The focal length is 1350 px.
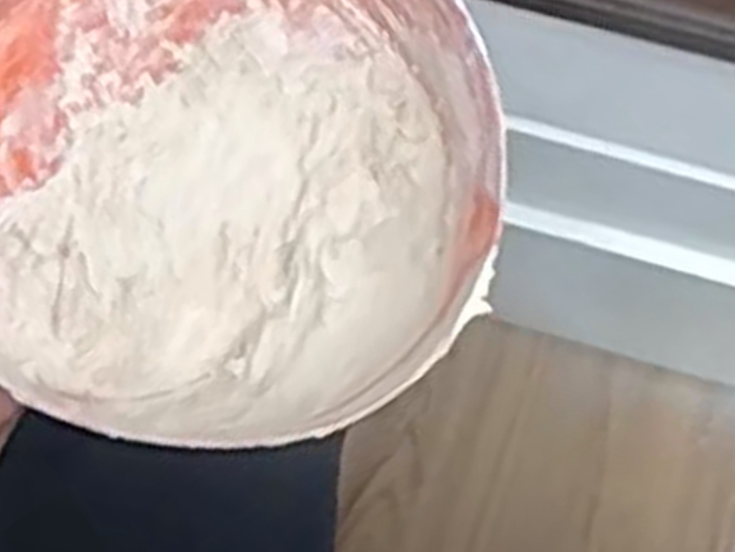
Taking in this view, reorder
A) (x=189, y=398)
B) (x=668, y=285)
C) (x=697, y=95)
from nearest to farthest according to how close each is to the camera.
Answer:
(x=189, y=398) < (x=697, y=95) < (x=668, y=285)

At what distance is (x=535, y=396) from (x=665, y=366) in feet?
0.323

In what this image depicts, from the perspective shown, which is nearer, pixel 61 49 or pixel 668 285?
pixel 61 49

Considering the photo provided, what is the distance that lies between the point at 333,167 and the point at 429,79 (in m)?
0.048

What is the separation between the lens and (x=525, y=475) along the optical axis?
37.85 inches

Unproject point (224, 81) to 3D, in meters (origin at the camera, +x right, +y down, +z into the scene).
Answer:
(-0.054, -0.073, 0.508)

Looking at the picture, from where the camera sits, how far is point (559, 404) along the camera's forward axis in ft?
3.211

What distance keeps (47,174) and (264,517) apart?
0.861ft

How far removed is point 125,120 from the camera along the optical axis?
1.645 ft

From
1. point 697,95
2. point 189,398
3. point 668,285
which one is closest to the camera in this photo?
point 189,398

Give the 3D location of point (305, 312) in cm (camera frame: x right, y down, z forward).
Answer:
(-2.2, 1.3, 48.1)

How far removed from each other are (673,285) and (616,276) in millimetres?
41

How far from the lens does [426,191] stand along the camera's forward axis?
0.496 m

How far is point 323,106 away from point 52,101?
0.329ft

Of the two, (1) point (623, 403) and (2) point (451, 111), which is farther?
(1) point (623, 403)

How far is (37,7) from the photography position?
0.507m

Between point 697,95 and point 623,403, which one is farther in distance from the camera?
point 623,403

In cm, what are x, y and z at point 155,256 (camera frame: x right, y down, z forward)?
(-7.7, -0.7, 49.0)

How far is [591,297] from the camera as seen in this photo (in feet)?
3.219

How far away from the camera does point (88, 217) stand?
1.603ft

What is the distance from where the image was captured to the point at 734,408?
0.979 metres

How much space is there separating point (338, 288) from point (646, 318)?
0.545m

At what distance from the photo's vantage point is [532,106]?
2.342ft
